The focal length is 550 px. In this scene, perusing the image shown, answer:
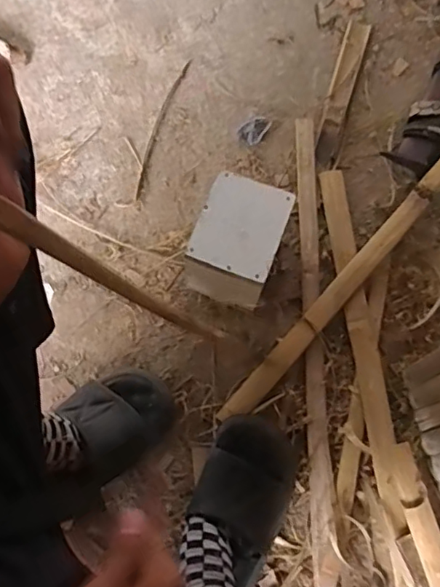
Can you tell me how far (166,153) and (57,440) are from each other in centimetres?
46.0

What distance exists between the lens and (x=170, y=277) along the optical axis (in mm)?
810

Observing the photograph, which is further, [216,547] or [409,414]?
[409,414]

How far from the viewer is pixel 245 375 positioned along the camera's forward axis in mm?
758

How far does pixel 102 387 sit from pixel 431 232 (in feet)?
1.695

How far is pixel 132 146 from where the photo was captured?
0.872 m

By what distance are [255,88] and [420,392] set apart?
1.771ft

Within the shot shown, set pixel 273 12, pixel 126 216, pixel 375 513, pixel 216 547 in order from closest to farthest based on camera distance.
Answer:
1. pixel 216 547
2. pixel 375 513
3. pixel 126 216
4. pixel 273 12

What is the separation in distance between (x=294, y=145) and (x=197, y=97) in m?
0.179

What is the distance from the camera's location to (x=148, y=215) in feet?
2.749

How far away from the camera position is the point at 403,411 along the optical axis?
72.5cm

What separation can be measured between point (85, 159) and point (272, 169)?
29.1 centimetres

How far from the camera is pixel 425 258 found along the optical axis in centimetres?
78.9

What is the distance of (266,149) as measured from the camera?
85.8 cm

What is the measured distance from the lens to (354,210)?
82.5cm

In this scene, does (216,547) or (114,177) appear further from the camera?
(114,177)

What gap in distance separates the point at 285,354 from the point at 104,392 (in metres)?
0.248

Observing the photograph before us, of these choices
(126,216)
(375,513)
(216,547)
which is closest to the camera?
(216,547)

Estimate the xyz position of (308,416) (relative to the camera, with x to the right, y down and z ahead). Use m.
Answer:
(0.118, 0.165, 0.741)

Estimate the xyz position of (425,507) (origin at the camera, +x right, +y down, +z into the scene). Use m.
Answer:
(0.244, 0.253, 0.651)

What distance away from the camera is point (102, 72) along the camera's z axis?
905 millimetres

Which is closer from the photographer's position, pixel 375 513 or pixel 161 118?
pixel 375 513

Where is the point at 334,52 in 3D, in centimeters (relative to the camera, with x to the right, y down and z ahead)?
(18.8, -39.4, 89.7)
